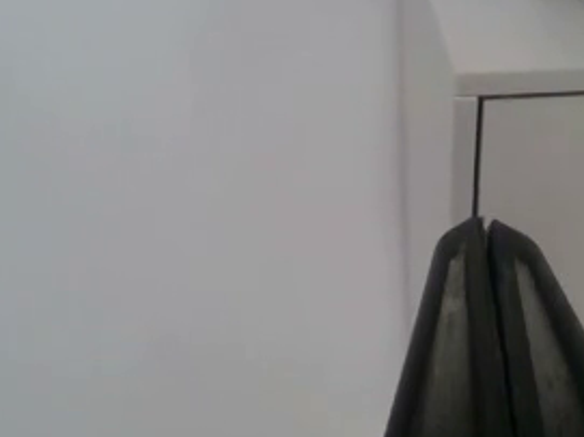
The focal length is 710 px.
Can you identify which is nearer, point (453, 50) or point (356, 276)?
point (453, 50)

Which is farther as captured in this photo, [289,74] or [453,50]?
[289,74]

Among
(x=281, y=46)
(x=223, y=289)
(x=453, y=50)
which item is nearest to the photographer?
(x=453, y=50)

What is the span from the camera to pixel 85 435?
2.928ft

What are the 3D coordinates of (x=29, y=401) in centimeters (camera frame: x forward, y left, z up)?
(86.1, 29.7, -21.3)

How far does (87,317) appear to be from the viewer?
784 millimetres

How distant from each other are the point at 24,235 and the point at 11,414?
10.47 inches

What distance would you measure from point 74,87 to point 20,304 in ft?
0.847

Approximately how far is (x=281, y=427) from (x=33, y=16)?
535 mm

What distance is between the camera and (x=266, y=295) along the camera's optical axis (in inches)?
29.99

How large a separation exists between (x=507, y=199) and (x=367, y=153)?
0.354m

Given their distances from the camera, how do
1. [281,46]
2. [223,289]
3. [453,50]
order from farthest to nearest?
1. [223,289]
2. [281,46]
3. [453,50]

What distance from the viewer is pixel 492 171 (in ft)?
0.990

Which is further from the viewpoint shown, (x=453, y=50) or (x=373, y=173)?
(x=373, y=173)

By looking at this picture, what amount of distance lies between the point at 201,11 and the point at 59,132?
17.1cm

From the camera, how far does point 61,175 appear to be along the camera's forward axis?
69.1 centimetres

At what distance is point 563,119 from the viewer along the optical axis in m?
0.288

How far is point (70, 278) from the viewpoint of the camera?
75.7cm

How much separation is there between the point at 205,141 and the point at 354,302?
0.235 meters

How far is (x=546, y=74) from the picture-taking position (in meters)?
0.277

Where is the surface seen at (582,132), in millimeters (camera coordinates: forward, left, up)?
(292, -126, 38)

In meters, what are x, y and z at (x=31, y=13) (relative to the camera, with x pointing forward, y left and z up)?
(0.611, 0.199, 0.159)

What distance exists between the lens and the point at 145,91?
64.2 centimetres
